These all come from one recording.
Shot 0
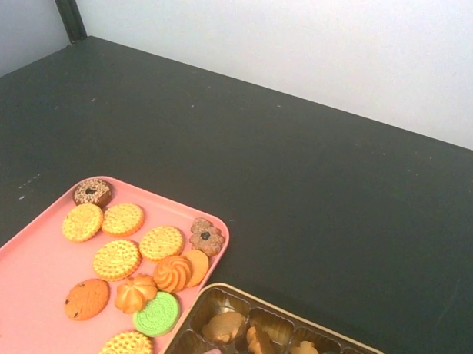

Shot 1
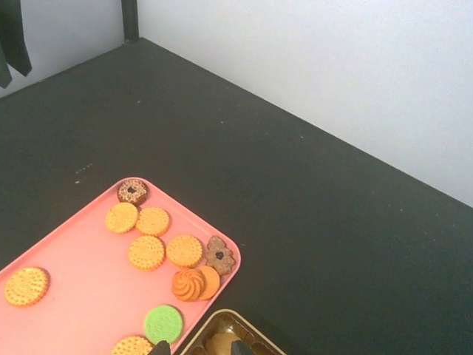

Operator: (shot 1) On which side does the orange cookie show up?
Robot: left
